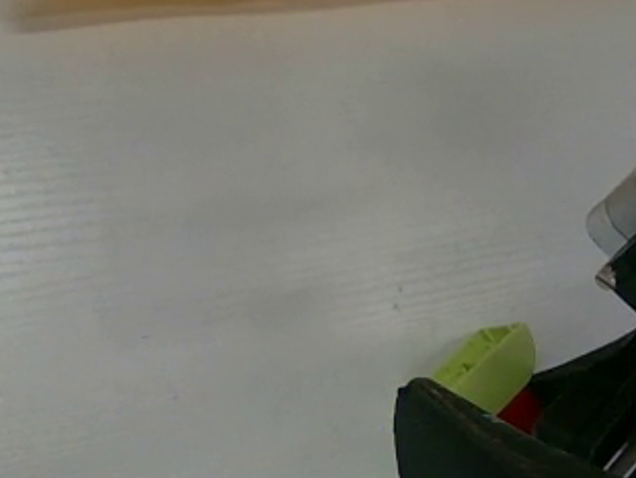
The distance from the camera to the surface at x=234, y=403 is 12.3 inches.
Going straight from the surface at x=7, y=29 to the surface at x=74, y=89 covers 1.4 inches.
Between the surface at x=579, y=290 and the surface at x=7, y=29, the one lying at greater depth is the surface at x=579, y=290.
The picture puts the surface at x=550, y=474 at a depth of 3.9 inches.
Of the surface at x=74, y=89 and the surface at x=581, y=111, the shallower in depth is the surface at x=74, y=89.
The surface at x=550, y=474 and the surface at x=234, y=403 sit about 8.8 inches from each other.
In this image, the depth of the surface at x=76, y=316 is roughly 11.8 inches.
